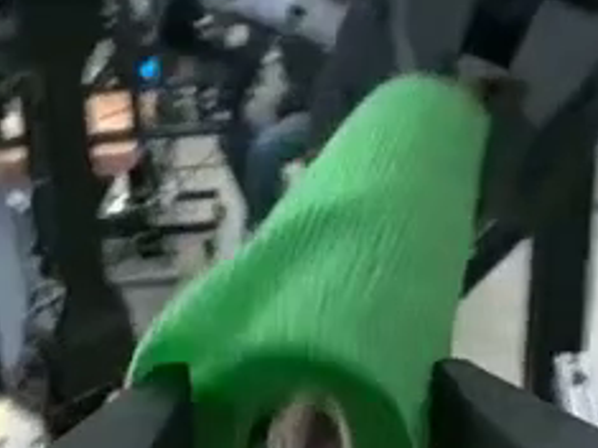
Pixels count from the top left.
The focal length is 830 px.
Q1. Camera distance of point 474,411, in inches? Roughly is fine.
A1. 4 inches

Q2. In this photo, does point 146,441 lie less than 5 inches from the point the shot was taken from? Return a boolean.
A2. True

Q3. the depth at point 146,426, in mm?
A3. 81 millimetres

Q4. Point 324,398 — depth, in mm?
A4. 97 millimetres

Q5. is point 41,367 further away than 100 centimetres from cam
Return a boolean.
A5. False

